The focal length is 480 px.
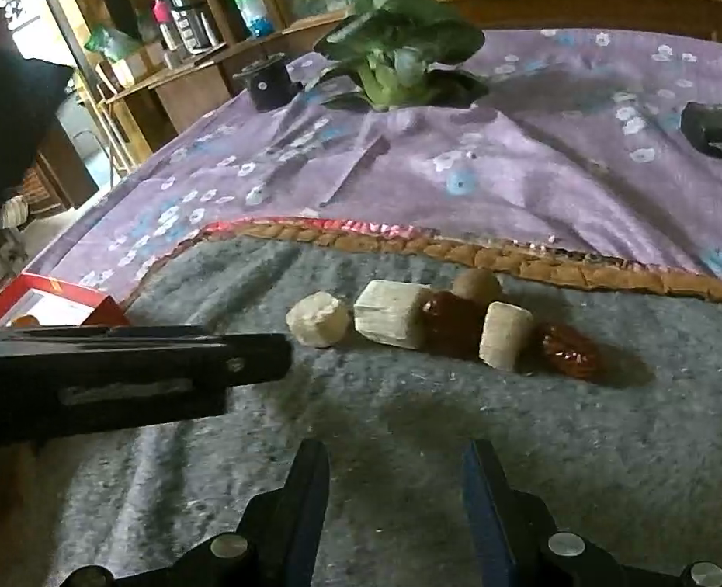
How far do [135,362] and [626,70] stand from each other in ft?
1.589

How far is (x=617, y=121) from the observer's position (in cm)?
31.1

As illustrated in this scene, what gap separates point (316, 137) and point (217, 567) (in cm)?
42.7

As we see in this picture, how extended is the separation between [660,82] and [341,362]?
389 mm

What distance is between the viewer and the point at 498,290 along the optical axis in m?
0.197

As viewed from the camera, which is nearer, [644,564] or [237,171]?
[644,564]

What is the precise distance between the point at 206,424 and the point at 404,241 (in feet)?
0.453

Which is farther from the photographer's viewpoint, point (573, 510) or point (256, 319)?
point (256, 319)

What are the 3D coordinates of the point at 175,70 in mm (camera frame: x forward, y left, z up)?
(1578, 703, 852)

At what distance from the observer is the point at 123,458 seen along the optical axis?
209 mm

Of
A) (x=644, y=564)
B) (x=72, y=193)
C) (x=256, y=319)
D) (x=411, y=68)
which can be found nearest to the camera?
(x=644, y=564)

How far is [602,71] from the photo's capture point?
1.292 feet

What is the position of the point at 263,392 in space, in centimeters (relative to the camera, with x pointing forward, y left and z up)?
(21.5, 4.5, -4.5)

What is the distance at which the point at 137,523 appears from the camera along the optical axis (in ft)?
0.577

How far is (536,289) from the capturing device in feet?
0.673

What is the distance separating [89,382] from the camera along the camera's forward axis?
0.094m

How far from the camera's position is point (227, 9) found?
1.447 metres

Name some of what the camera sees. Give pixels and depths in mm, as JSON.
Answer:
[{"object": "grey mat", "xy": [384, 442], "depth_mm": 177}]
